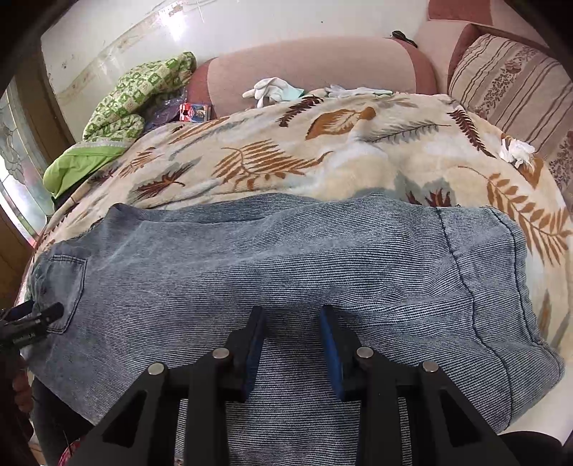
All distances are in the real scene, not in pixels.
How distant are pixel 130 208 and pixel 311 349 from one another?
0.277m

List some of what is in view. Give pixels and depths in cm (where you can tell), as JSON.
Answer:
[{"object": "pant legs", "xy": [287, 251], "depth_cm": 13.2}, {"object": "crumpled tissue", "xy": [516, 151]}, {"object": "hem", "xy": [501, 272]}, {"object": "striped cushion", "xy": [512, 82]}]

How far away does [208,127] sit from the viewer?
0.462 meters

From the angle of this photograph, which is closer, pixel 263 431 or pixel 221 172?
pixel 263 431

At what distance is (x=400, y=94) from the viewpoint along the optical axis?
0.440 meters

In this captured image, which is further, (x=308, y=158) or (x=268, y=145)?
(x=268, y=145)

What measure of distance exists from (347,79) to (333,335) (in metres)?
0.661

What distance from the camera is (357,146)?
19.5 centimetres

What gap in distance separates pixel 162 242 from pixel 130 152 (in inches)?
22.24

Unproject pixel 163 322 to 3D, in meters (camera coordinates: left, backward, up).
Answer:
(0.084, -0.123, -0.046)

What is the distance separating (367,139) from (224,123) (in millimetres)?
368

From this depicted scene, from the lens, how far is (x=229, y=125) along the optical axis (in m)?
0.413

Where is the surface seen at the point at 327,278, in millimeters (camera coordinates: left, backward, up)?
(-20, -116, -14)

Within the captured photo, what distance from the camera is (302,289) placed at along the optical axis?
0.382ft

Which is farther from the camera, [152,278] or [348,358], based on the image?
[152,278]

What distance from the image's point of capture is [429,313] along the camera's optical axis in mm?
97

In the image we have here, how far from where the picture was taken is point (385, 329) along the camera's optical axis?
0.100m

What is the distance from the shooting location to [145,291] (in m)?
0.139
